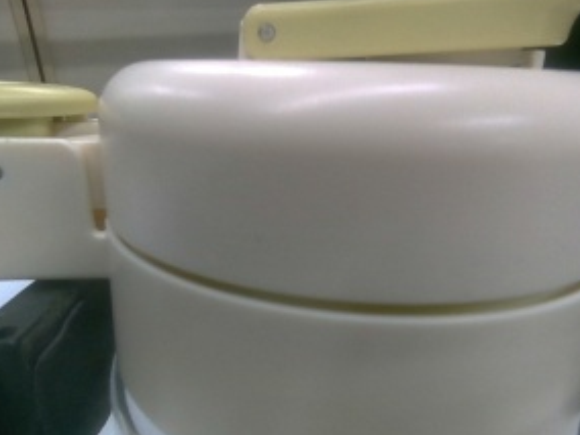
The depth at the cream lid @ 370,186 is 1.6 inches.
Measured from the camera, pixel 387,331 is 1.7 inches away.
Along the camera's viewing axis, pixel 58,329 is 2.4 inches out.
Along the camera's viewing axis, pixel 225,17 is 55.4 inches out.
The camera sees pixel 344,150 at a depth of 1.5 inches.
In camera coordinates, pixel 37,262 has a depth of 2.6 inches.
Pixel 29,205 lies at roughly 2.5 inches from the camera.
